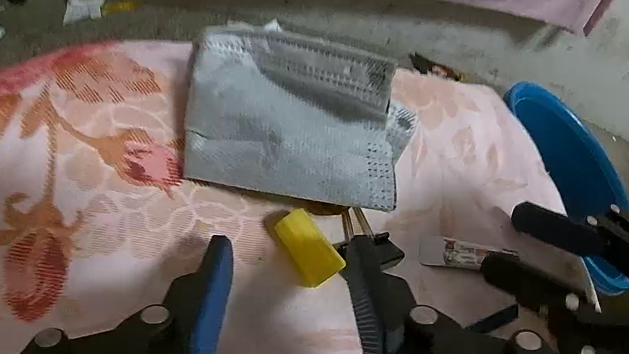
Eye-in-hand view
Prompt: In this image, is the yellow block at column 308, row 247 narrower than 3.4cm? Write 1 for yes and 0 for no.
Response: 1

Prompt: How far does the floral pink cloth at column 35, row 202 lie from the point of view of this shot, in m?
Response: Roughly 0.109m

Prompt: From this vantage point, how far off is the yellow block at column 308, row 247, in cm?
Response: Roughly 13.3cm

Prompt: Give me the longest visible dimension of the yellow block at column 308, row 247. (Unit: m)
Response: Roughly 0.028m

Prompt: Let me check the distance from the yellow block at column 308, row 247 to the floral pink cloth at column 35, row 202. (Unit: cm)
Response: Roughly 10.4cm

